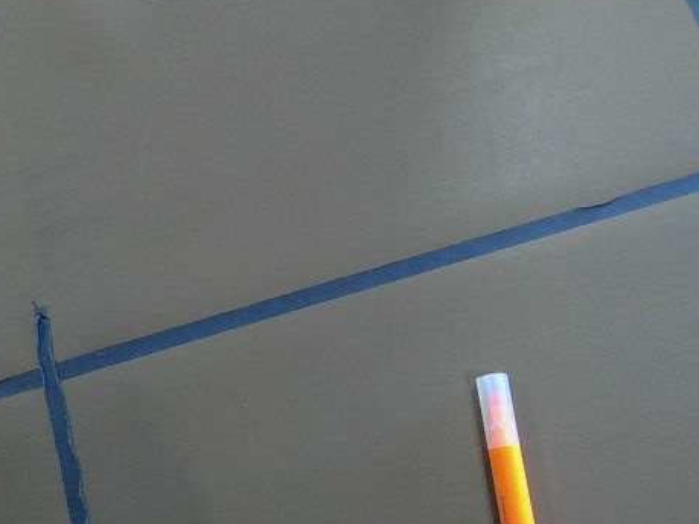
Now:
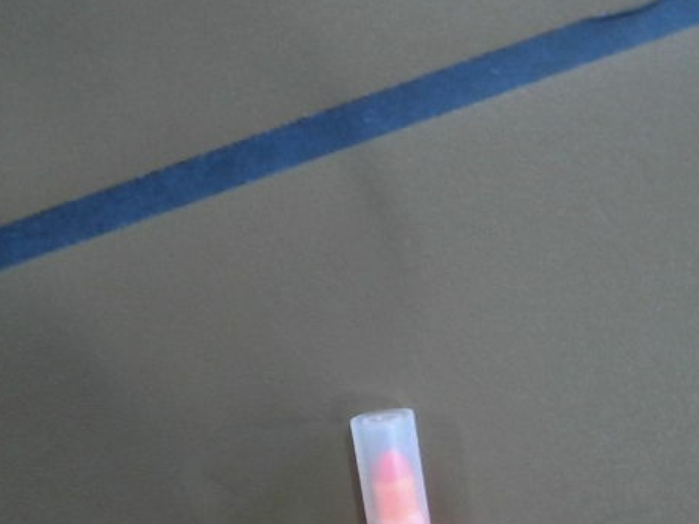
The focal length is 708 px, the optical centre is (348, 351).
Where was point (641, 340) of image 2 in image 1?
[617, 347]
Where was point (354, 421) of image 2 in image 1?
[477, 378]
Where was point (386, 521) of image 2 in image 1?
[495, 423]
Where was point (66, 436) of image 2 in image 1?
[332, 385]
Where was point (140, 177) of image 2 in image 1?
[378, 267]
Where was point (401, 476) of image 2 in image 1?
[501, 406]
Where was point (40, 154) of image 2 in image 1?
[333, 256]
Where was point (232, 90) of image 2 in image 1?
[421, 232]
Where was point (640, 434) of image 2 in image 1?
[621, 393]
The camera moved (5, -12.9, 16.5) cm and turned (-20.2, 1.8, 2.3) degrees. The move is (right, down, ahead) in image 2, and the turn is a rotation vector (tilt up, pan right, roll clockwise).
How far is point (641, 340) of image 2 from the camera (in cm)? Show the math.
In image 1: (617, 347)
Lens distortion: small
Corrected for the turn = (617, 347) rotated by (20.2, -1.8, -2.3) degrees = (604, 76)
Disparity in y = 76 - 340 = -264 px
Pixels from centre = 76 - 351 = -275 px
Depth = (focal length × move down - pixels from centre × move ahead) / disparity = (708 × (-12.9) - (-275) × 16.5) / (-264) = (-9133.2 - (-4537.5)) / (-264) = -4595.7 / (-264) = 17.4 cm
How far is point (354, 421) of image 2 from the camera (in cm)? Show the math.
In image 1: (477, 378)
Lens distortion: small
Corrected for the turn = (477, 378) rotated by (20.2, -1.8, -2.3) degrees = (456, 116)
Disparity in y = 116 - 421 = -305 px
Pixels from centre = 116 - 351 = -235 px
Depth = (focal length × move down - pixels from centre × move ahead) / disparity = (708 × (-12.9) - (-235) × 16.5) / (-305) = (-9133.2 - (-3877.5)) / (-305) = -5255.7 / (-305) = 17.2 cm
